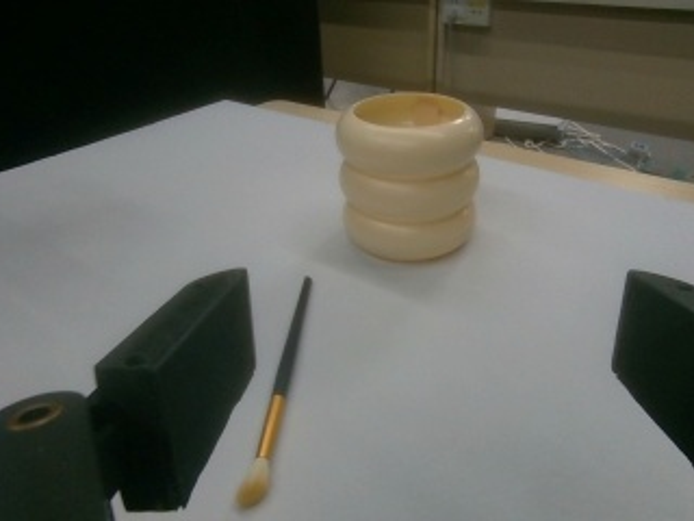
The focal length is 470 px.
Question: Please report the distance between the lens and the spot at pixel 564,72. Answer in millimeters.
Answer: 1510

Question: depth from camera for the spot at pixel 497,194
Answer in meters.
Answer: 0.42

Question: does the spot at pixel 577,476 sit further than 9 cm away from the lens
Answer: Yes

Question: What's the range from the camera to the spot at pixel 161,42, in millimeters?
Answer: 1190

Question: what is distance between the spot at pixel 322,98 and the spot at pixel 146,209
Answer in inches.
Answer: 52

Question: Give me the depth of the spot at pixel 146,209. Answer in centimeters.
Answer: 44

